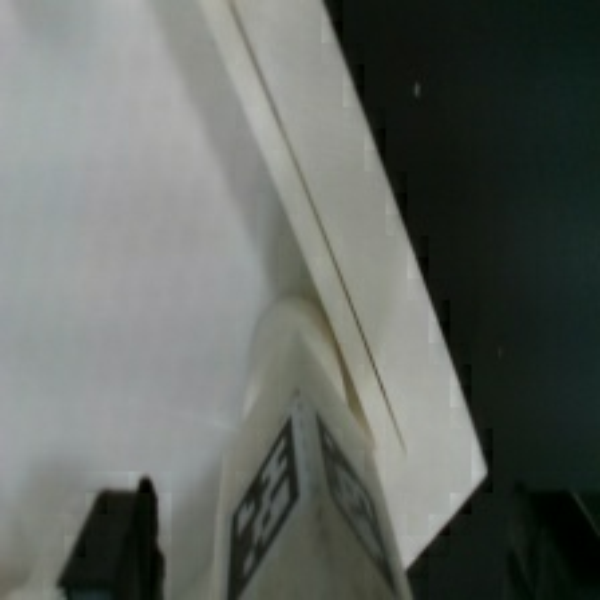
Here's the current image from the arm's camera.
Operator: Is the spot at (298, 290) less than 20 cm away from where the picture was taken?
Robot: yes
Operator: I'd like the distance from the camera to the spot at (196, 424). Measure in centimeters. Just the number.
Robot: 16
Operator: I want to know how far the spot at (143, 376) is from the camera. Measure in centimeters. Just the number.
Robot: 16
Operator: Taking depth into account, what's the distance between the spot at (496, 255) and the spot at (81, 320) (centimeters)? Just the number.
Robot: 15
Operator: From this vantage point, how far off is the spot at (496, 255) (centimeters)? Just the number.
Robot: 16
